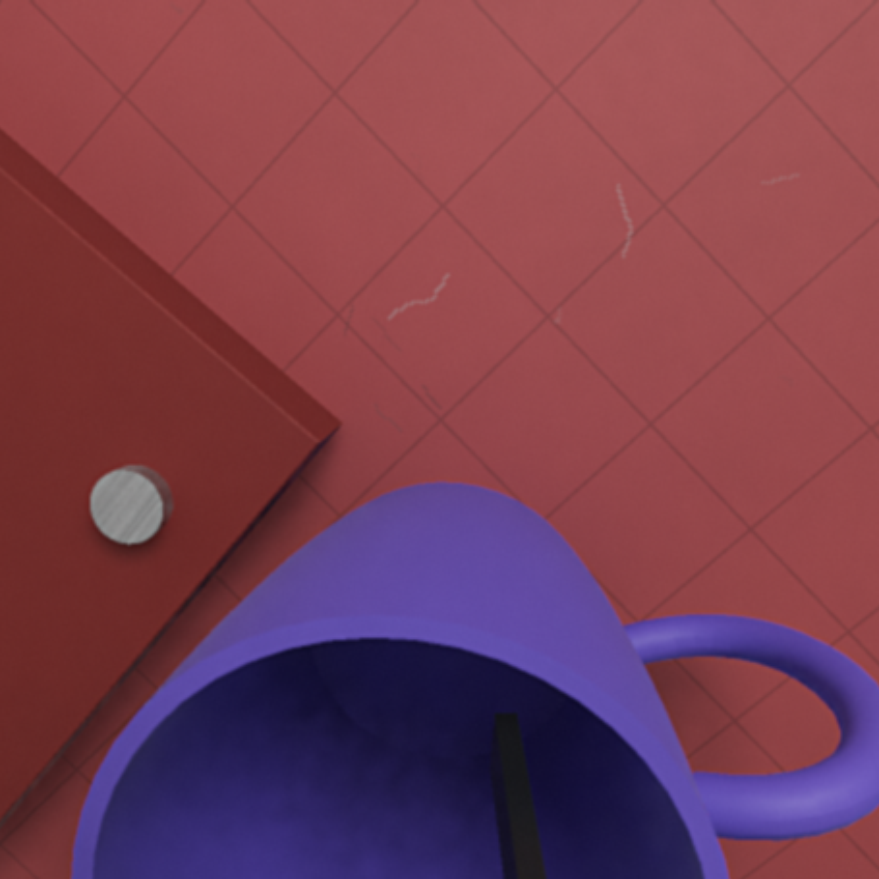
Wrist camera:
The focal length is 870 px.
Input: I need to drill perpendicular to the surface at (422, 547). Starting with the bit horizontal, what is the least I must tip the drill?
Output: 2°
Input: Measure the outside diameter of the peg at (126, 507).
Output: 2 centimeters
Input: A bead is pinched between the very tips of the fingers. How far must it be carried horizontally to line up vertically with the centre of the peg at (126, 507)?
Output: 5 centimeters
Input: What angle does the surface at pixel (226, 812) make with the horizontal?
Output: 87°
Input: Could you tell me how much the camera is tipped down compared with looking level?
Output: 79°
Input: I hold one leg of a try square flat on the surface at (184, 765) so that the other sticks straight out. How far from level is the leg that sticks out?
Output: 2°
